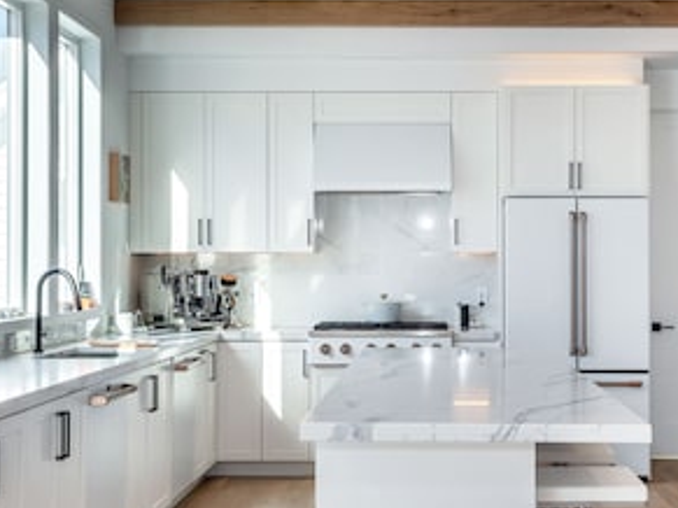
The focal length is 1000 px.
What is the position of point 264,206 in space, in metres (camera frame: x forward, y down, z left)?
(6.21, -0.29, 0.45)

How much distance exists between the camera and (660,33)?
5.85m

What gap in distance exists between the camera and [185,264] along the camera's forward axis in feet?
21.5

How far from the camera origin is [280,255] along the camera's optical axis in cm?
654

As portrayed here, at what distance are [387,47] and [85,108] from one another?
5.88ft

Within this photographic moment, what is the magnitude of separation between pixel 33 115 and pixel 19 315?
3.25 ft

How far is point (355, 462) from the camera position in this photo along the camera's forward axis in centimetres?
274

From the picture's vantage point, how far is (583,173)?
5.93 m

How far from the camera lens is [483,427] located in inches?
97.5

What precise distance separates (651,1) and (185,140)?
2937mm

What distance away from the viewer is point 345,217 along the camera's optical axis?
6484 millimetres

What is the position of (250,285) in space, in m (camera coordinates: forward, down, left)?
(6.54, 0.20, 0.56)

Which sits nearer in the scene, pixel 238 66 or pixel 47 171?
pixel 47 171

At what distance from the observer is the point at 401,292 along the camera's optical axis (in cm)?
645

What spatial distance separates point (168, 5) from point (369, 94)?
1289 millimetres

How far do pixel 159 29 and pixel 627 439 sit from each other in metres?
4.41

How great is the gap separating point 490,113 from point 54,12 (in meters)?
2.58

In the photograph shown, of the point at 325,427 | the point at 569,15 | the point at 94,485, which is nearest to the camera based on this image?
the point at 325,427

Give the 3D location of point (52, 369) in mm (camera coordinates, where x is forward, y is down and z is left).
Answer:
(3883, 435, 1076)

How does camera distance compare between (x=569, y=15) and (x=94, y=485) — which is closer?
(x=94, y=485)

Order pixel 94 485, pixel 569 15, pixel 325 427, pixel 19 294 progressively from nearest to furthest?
pixel 325 427
pixel 94 485
pixel 19 294
pixel 569 15

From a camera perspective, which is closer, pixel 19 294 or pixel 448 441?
pixel 448 441

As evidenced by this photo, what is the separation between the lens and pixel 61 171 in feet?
17.6
